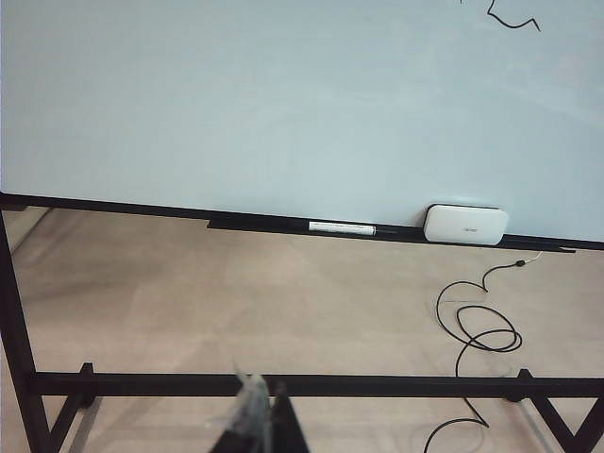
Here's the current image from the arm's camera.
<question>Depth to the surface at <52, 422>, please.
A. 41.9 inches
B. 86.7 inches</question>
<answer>A</answer>
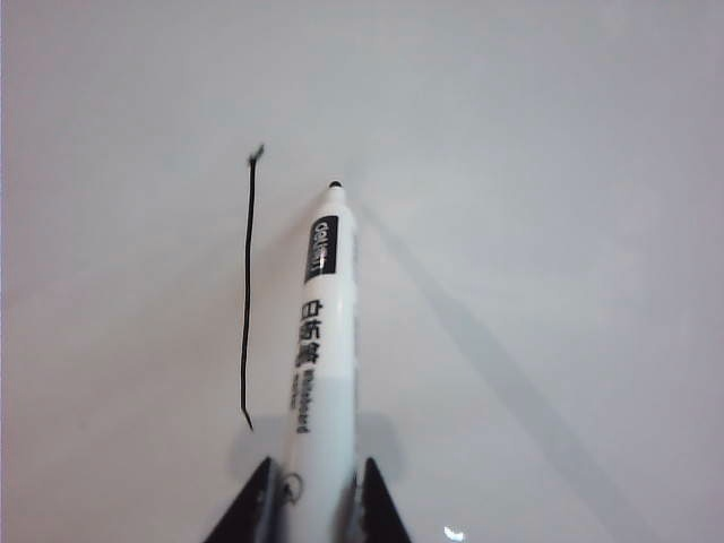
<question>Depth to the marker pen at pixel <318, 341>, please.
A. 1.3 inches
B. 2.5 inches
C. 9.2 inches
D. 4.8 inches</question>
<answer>D</answer>
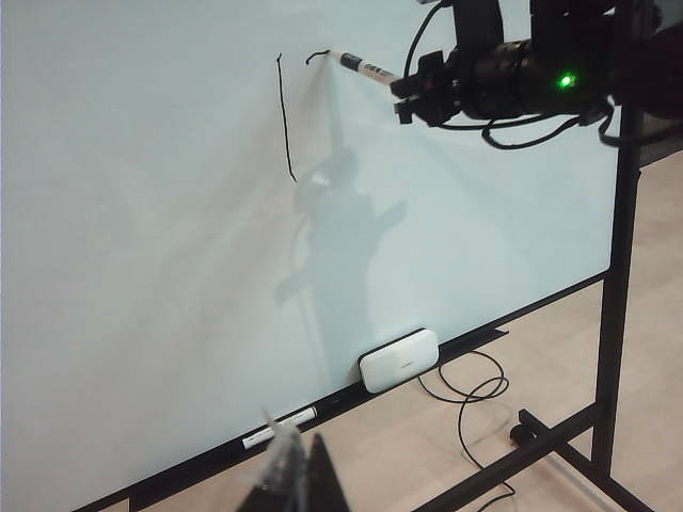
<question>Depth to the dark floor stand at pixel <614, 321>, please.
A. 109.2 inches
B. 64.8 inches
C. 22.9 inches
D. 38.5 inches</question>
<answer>D</answer>
